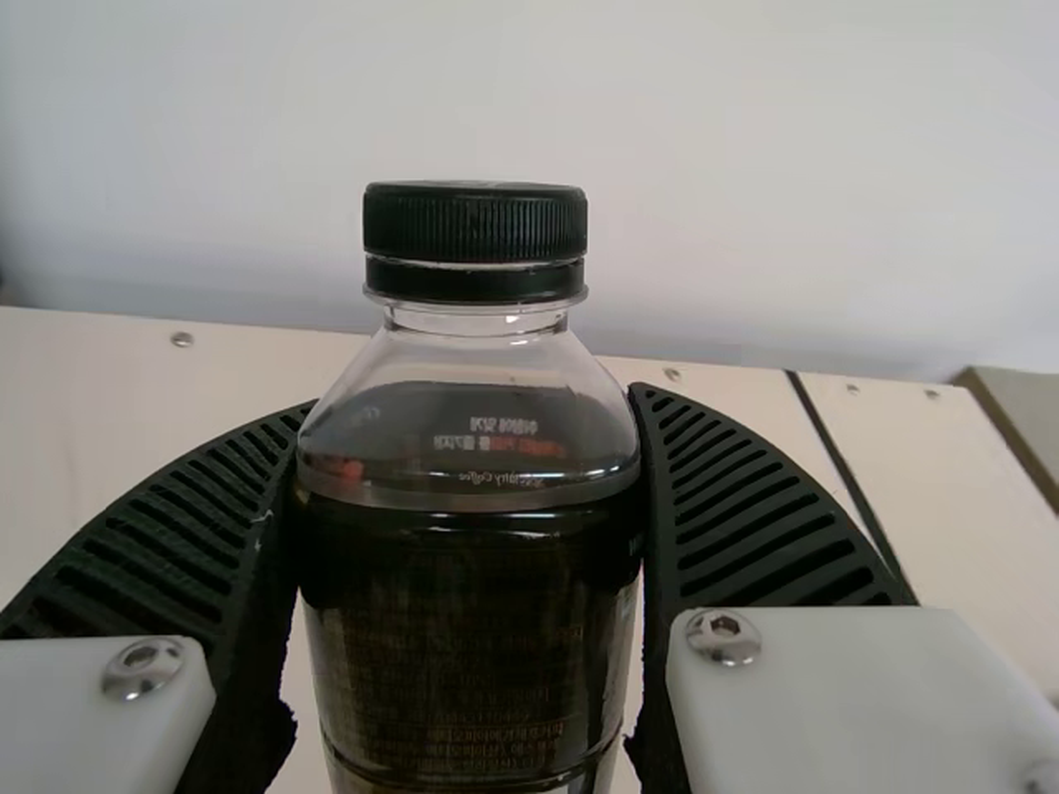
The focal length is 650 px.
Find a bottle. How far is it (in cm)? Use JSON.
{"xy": [469, 525], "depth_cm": 8.7}
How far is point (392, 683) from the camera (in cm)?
9.5
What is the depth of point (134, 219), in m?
0.48
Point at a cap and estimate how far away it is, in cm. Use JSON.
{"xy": [442, 240], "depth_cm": 9.5}
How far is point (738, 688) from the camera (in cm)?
6.3
